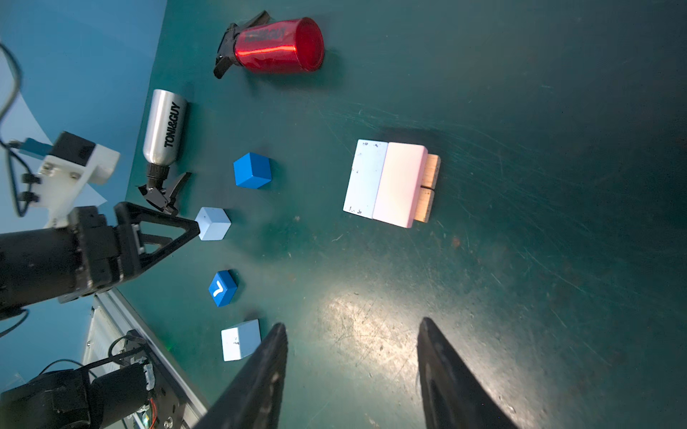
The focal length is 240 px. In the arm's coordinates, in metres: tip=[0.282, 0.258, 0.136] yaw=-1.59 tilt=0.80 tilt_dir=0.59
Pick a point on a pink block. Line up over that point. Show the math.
Pink block: at (406, 157)
Going straight down, the gripper lands at: (342, 335)
Error right in the image ≈ 0.003 m
Error up in the image ≈ 0.094 m
Image right, in the arm's axes = (cos(yaw), sin(yaw)) = (cos(-1.59), sin(-1.59)) = (-0.019, -1.000)
Image up, in the arm's axes = (-sin(yaw), cos(yaw)) = (1.000, -0.019)
Move = error right * image right + error up * image up = 0.003 * (-0.019, -1.000) + 0.094 * (1.000, -0.019) = (0.094, -0.005) m
Goal = tip + move = (0.282, 0.258) + (0.094, -0.005) = (0.376, 0.253) m
Distance to move = sqrt(0.094^2 + (-0.005)^2) = 0.094 m
Lined up before the move (within 0.02 m)? 0.094 >= 0.02, so no
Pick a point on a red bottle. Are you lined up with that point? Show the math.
Red bottle: at (282, 47)
Going straight down, the gripper lands at: (342, 335)
Error right in the image ≈ -0.115 m
Error up in the image ≈ 0.219 m
Image right, in the arm's axes = (cos(yaw), sin(yaw)) = (cos(-1.59), sin(-1.59)) = (-0.019, -1.000)
Image up, in the arm's axes = (-sin(yaw), cos(yaw)) = (1.000, -0.019)
Move = error right * image right + error up * image up = -0.115 * (-0.019, -1.000) + 0.219 * (1.000, -0.019) = (0.221, 0.111) m
Goal = tip + move = (0.282, 0.258) + (0.221, 0.111) = (0.503, 0.369) m
Distance to move = sqrt(0.221^2 + 0.111^2) = 0.247 m
Lined up (within 0.02 m)? 0.247 >= 0.02, so no
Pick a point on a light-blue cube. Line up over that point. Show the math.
Light-blue cube: at (213, 221)
Going straight down, the gripper lands at: (342, 335)
Error right in the image ≈ -0.253 m
Error up in the image ≈ 0.058 m
Image right, in the arm's axes = (cos(yaw), sin(yaw)) = (cos(-1.59), sin(-1.59)) = (-0.019, -1.000)
Image up, in the arm's axes = (-sin(yaw), cos(yaw)) = (1.000, -0.019)
Move = error right * image right + error up * image up = -0.253 * (-0.019, -1.000) + 0.058 * (1.000, -0.019) = (0.063, 0.252) m
Goal = tip + move = (0.282, 0.258) + (0.063, 0.252) = (0.345, 0.510) m
Distance to move = sqrt(0.063^2 + 0.252^2) = 0.260 m
Lined up before the move (within 0.02 m)? 0.260 >= 0.02, so no
